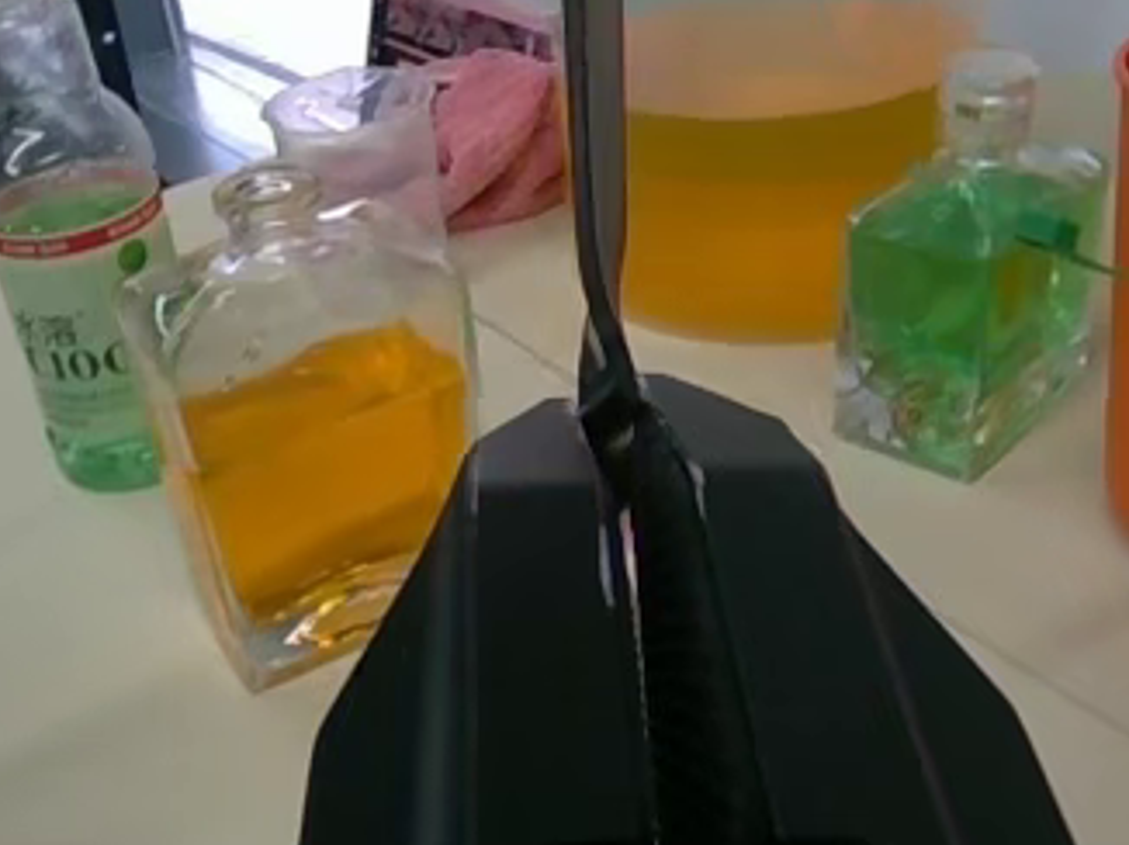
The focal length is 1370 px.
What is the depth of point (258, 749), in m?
0.39
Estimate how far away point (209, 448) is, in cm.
37.7
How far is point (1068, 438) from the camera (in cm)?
46.5
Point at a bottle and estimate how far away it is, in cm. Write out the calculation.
Location: (967, 334)
Opposite edges: (951, 474), (994, 50)
Size in pixels = √((994 − 951)² + (474 − 50)²) = 426 px
Real size ≈ 14.3 cm
Depth = focal length × real size / size in pixels = 1370 × 14.3 / 426 = 46.0 cm
